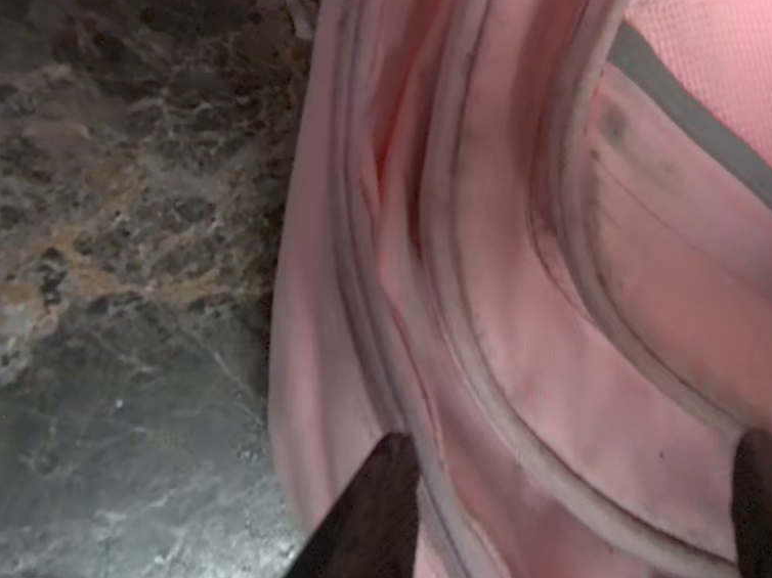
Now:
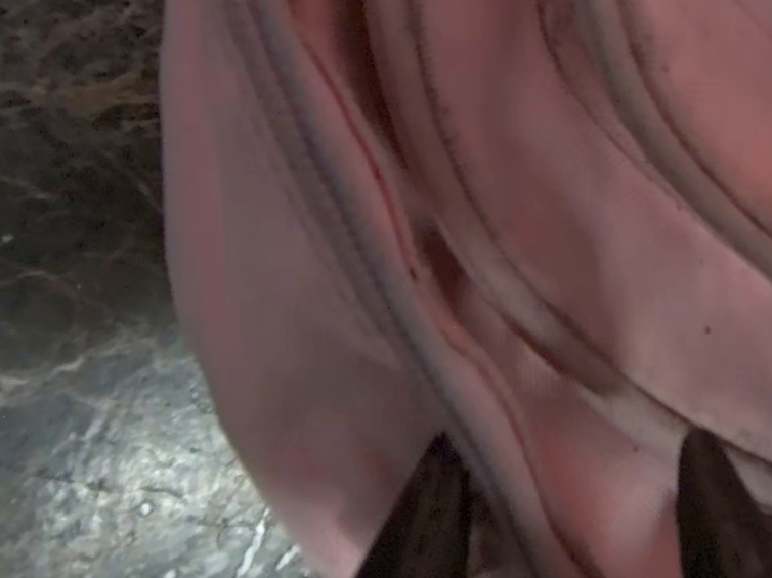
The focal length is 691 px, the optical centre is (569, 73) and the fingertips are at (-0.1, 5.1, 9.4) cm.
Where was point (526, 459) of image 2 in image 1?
[511, 572]
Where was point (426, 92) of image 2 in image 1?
[463, 304]
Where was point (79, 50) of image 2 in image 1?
[178, 257]
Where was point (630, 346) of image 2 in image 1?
[603, 471]
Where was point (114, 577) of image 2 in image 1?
out of view
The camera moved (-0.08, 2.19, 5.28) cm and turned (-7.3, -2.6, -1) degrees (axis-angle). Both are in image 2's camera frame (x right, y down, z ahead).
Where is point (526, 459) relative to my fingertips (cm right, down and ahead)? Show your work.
In image 1: (511, 572)
Lens distortion: small, but non-square pixels can throw off triangulation
Estimated depth ≈ 9.0 cm
Right of the camera ≈ -0.6 cm
Down from the camera ≈ 4.7 cm
Offset = (right, down, depth) − fingertips = (-0.6, 4.7, 9.0) − (-0.1, 5.1, 9.4) = (-0.5, -0.4, -0.4) cm
If I closed now, would that point be between the fingertips? yes
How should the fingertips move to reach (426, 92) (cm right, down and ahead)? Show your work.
In image 1: (463, 304)
Lens distortion: small, but non-square pixels can throw off triangulation
Estimated depth ≈ 9.6 cm
Right of the camera = (x − centre x) × depth ÷ focal length = (426 − 569) × 9.6 ÷ 691 = -2.0 cm
Down from the camera = (y − centre y) × depth ÷ focal length = (92 − 73) × 9.6 ÷ 691 = 0.3 cm
Offset = (right, down, depth) − fingertips = (-2.0, 0.3, 9.6) − (-0.1, 5.1, 9.4) = (-1.9, -4.8, 0.2) cm
If I closed now, would that point be between the fingertips? no
